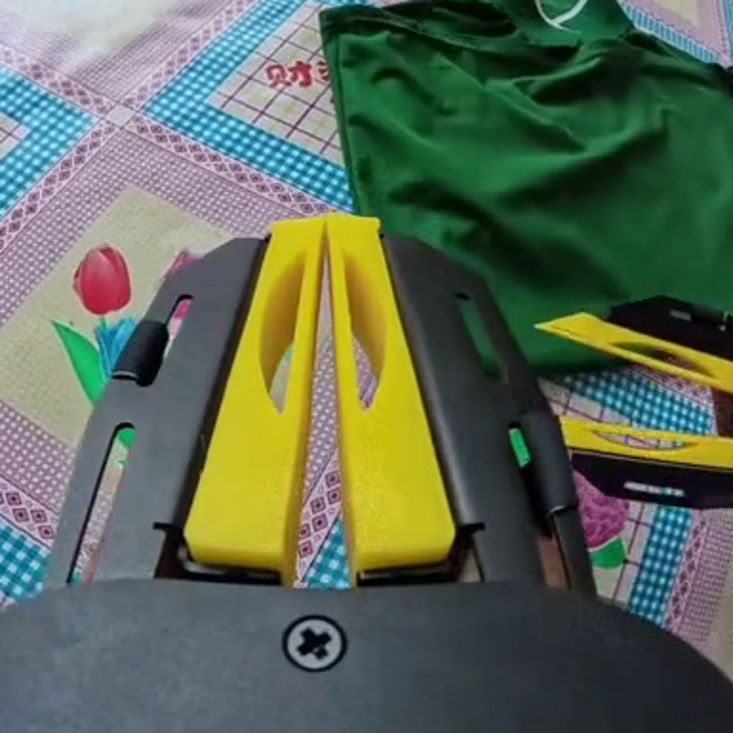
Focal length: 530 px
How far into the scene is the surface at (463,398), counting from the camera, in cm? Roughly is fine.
Depth: 9 cm.
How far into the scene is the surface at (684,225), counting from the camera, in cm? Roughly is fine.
Depth: 41 cm.
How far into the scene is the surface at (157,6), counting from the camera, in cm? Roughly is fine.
Depth: 37 cm.
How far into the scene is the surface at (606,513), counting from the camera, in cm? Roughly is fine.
Depth: 34 cm.
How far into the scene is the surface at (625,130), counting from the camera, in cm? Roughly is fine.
Depth: 42 cm.
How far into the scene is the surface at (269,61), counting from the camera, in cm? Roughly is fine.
Depth: 38 cm.
